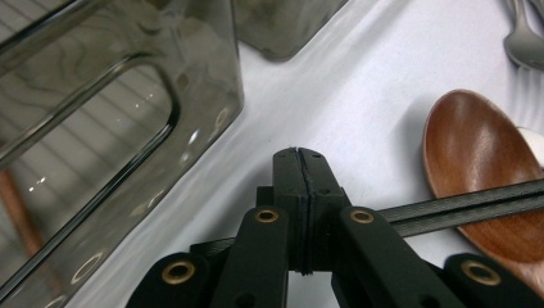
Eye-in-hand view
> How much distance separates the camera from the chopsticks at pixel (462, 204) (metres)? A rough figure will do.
Around 0.09m
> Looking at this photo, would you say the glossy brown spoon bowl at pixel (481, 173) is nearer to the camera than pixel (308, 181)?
No
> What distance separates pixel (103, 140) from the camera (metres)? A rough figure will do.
Around 0.12m
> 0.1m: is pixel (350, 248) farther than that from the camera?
No
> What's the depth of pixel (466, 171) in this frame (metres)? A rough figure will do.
Around 0.11m
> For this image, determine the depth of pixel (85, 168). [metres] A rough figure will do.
Around 0.12m
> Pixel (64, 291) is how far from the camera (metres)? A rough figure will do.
Around 0.09m
